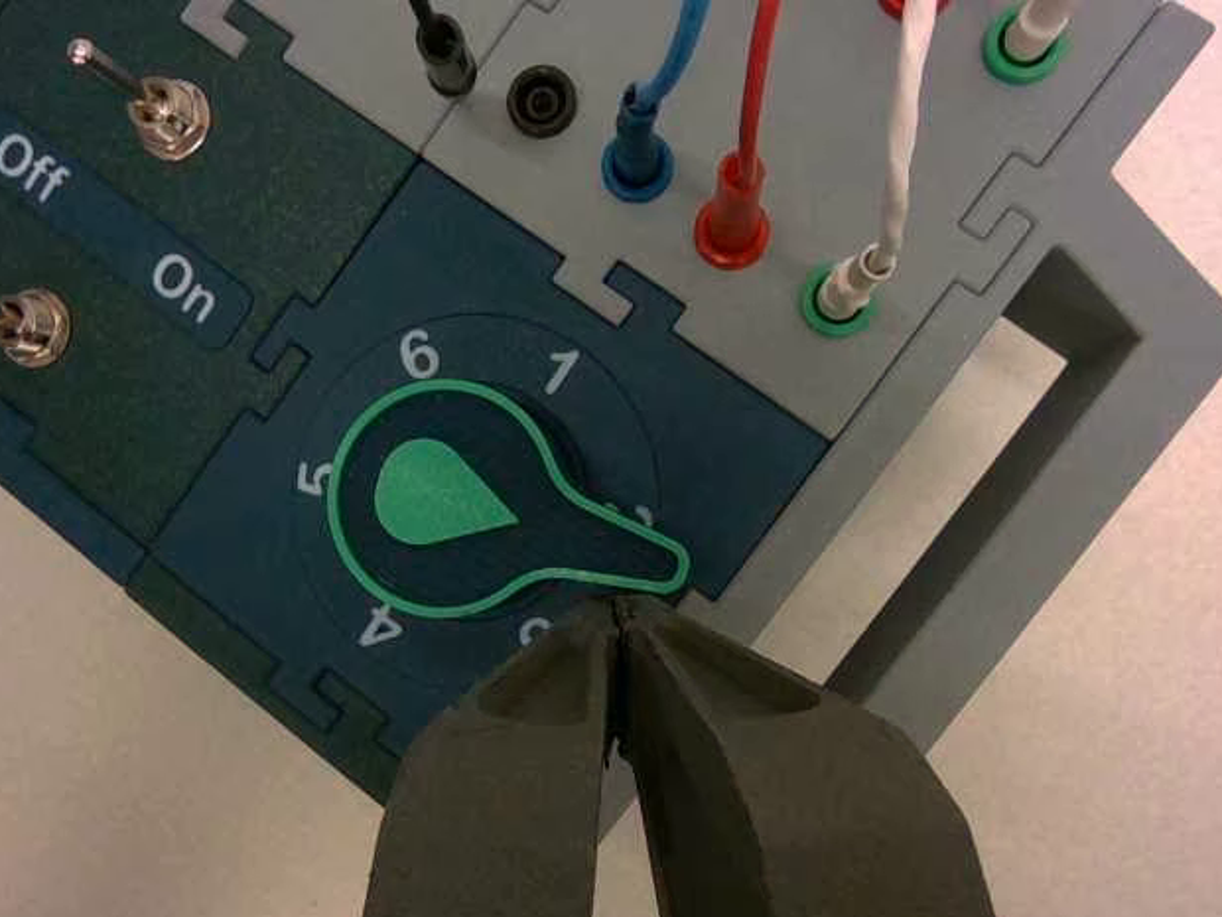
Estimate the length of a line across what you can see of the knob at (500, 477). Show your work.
Real size ≈ 3.7 cm
Endpoints: (491, 388), (514, 595)
Size in the image = √((514 − 491)² + (595 − 388)²) = 208 px
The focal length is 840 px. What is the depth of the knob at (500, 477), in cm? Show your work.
Distance = focal length × real size ÷ size in the image = 840 × 3.7 ÷ 208 = 14.9 cm
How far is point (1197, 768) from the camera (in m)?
0.224
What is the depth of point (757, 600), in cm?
15.6
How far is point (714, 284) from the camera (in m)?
0.158
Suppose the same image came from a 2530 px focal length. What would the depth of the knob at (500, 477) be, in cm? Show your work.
Distance = focal length × real size ÷ size in the image = 2530 × 3.7 ÷ 208 = 45.0 cm
